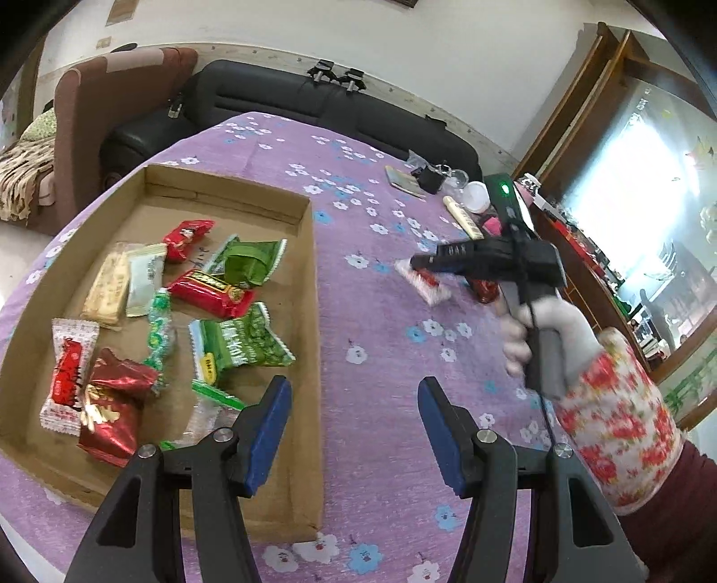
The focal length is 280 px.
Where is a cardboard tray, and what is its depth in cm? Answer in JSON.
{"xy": [309, 314], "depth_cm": 19.1}
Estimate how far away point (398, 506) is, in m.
0.15
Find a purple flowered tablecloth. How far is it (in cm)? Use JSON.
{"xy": [381, 358], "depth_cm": 23.3}
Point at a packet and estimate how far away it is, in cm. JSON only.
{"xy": [425, 287], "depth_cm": 31.5}
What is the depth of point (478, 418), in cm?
22.9
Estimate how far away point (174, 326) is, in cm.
16.4
